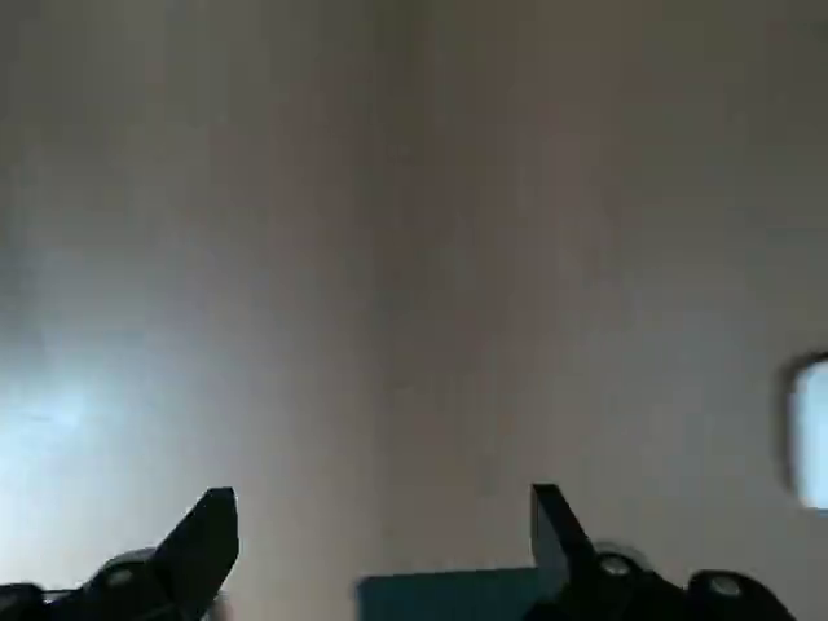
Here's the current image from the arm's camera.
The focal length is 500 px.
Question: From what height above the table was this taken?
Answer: It's 344 mm up.

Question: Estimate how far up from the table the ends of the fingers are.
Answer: The tips are 201 mm up.

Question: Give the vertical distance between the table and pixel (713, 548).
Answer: Its height is 0 mm.

